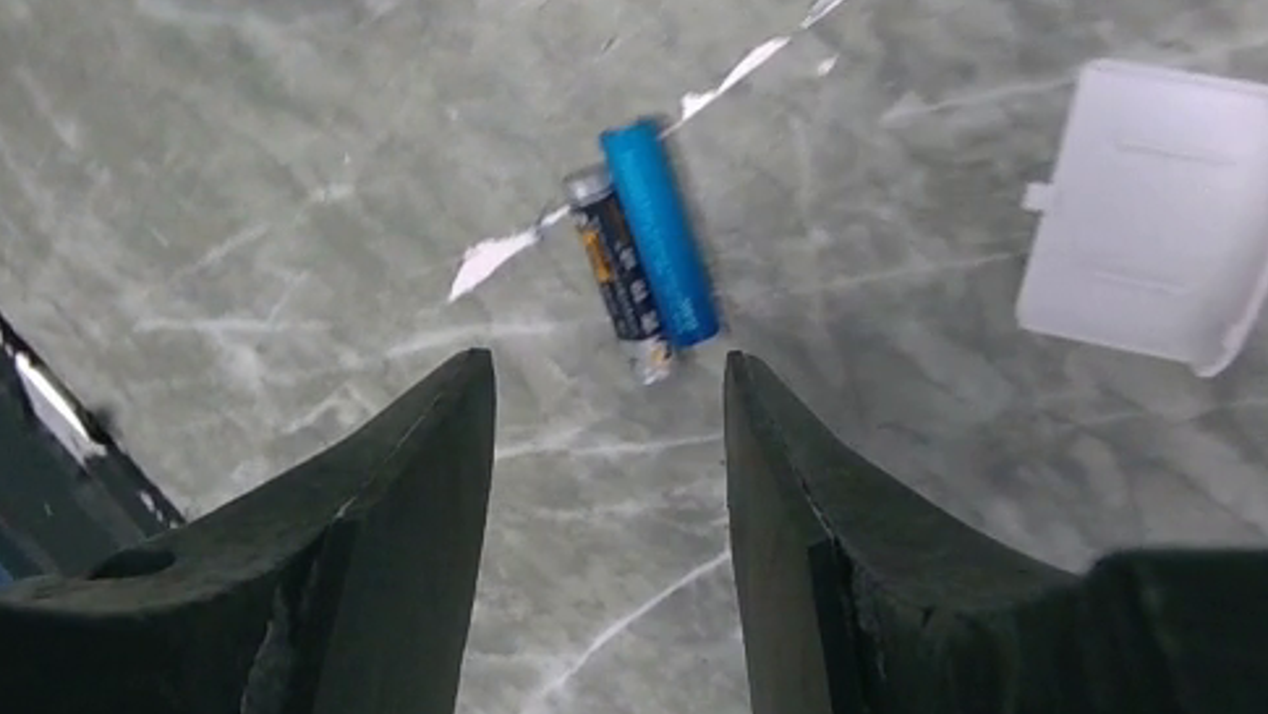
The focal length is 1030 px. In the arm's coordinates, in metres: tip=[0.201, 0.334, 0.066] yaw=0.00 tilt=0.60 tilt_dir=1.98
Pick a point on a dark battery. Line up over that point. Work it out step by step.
Dark battery: pixel (594, 202)
Spot straight below the gripper: (675, 275)
Error right in the image ≈ -0.017 m
Error up in the image ≈ 0.012 m
Image right, in the arm's axes = (cos(yaw), sin(yaw)) = (cos(0.00), sin(0.00)) = (1.000, 0.000)
Image up, in the arm's axes = (-sin(yaw), cos(yaw)) = (0.000, 1.000)
Move = error right × image right + error up × image up = -0.017 × (1.000, 0.000) + 0.012 × (0.000, 1.000) = (-0.017, 0.012) m
Target = tip + move = (0.201, 0.334) + (-0.017, 0.012) = (0.184, 0.346) m
Distance to move = √((-0.017)² + 0.012²) = 0.021 m
Already lined up (within 0.02 m)? 0.021 ≥ 0.02, so no
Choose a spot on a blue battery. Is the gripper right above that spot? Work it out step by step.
Blue battery: pixel (639, 166)
Spot straight below the gripper: (675, 275)
Error right in the image ≈ -0.007 m
Error up in the image ≈ 0.021 m
Image right, in the arm's axes = (cos(yaw), sin(yaw)) = (cos(0.00), sin(0.00)) = (1.000, 0.000)
Image up, in the arm's axes = (-sin(yaw), cos(yaw)) = (0.000, 1.000)
Move = error right × image right + error up × image up = -0.007 × (1.000, 0.000) + 0.021 × (0.000, 1.000) = (-0.007, 0.021) m
Target = tip + move = (0.201, 0.334) + (-0.007, 0.021) = (0.194, 0.355) m
Distance to move = √((-0.007)² + 0.021²) = 0.022 m
Lined up (within 0.02 m)? 0.022 ≥ 0.02, so no
